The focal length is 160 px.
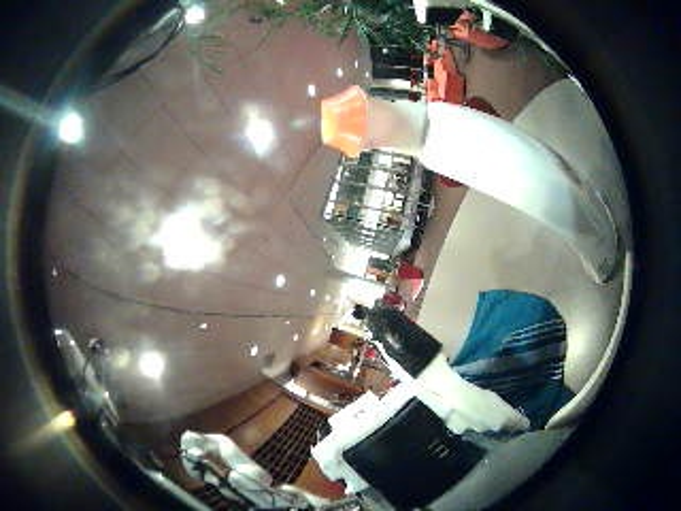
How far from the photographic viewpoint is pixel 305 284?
4172mm

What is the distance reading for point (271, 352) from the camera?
137.56 inches

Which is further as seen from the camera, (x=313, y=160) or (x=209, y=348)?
(x=313, y=160)

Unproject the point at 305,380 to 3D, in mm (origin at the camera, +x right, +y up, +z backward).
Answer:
(-1023, -4076, -4202)

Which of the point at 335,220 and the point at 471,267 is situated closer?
the point at 471,267

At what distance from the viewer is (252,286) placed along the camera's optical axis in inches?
103.56

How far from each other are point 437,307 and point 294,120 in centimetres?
339.0

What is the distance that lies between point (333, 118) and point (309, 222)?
3.774 meters

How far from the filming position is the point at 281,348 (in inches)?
151.41

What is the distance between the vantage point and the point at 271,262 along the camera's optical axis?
9.679ft

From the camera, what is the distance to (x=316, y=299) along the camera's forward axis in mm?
4919

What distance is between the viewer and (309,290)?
4.491 m

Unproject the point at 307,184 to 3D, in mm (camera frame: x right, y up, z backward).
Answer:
(-653, 1439, -3314)

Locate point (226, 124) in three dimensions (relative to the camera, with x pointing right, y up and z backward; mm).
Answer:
(-1407, 1601, -1431)

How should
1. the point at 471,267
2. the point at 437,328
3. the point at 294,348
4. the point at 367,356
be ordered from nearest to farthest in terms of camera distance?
the point at 471,267, the point at 437,328, the point at 367,356, the point at 294,348

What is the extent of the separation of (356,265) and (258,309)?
11.338ft

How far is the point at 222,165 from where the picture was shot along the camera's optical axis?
1.622 meters

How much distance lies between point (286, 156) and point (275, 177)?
0.455 meters

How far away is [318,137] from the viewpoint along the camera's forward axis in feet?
10.258

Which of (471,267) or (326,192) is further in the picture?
(326,192)

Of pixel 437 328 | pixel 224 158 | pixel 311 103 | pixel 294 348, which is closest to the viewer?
pixel 437 328

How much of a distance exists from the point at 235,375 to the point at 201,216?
326.2 centimetres

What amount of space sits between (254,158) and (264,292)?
7.800 feet
